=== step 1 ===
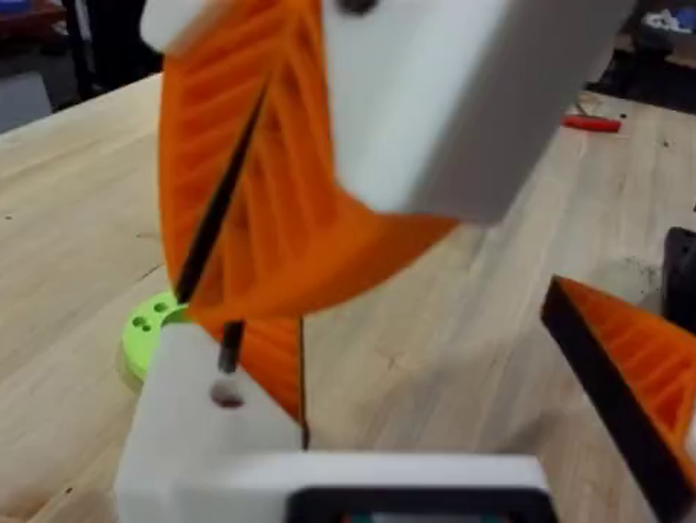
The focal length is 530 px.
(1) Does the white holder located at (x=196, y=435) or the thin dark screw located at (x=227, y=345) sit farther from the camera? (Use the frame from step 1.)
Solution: thin dark screw
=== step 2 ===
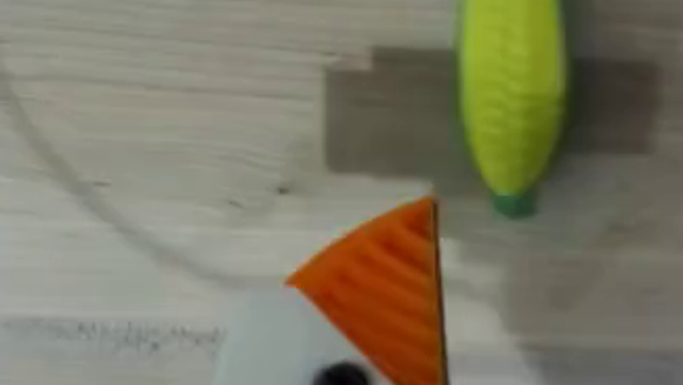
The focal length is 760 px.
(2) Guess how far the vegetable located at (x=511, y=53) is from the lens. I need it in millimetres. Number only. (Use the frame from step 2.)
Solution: 225
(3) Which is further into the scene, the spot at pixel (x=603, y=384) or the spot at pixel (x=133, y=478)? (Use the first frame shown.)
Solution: spot at pixel (x=603, y=384)
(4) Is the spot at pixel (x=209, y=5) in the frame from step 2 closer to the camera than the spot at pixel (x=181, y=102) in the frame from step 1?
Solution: no
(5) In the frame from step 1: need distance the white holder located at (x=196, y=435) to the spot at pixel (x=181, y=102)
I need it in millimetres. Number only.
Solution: 80
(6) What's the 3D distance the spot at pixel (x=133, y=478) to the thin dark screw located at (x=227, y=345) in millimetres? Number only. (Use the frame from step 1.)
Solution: 37
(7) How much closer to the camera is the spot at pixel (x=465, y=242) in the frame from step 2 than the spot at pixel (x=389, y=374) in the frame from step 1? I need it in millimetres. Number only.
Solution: 90
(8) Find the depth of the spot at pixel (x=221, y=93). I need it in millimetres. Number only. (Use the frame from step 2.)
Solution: 276
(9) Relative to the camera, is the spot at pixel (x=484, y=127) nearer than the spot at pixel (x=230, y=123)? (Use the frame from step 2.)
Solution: yes
